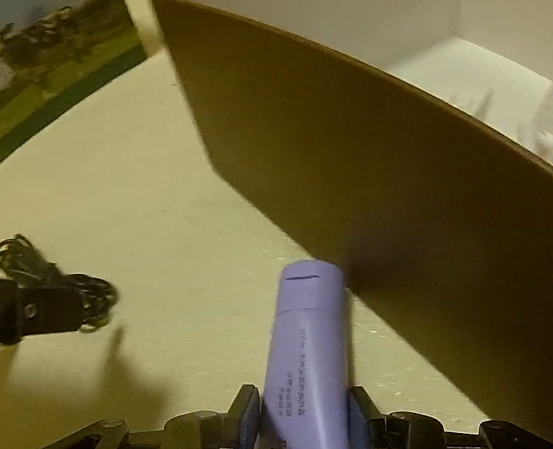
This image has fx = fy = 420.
**Question:** Camera-to-purple tube at (310, 385) range? Roughly is fine. Write numbers in words.
**Answer:** five inches

**Question:** I want to know how far the brown box at (419, 196) is from the camera. Roughly is fine. Write numbers in words.
**Answer:** four inches

**Question:** What's the camera depth reading for the spot at pixel (159, 288)? Roughly is fine. Write numbers in words.
**Answer:** eight inches

**Question:** Let me know the depth of the spot at pixel (106, 282). Roughly is fine. Write numbers in words.
**Answer:** eight inches

**Question:** Compare the spot at pixel (526, 47) with the spot at pixel (254, 2): which one is closer to the camera?
**Answer:** the spot at pixel (254, 2)

**Question:** What's the distance from my viewpoint to the spot at pixel (172, 233)? Roughly is fine. Write numbers in words.
**Answer:** nine inches

**Question:** What's the distance to the spot at pixel (253, 244) from the camera position? Roughly is fine. Write numbers in words.
**Answer:** nine inches

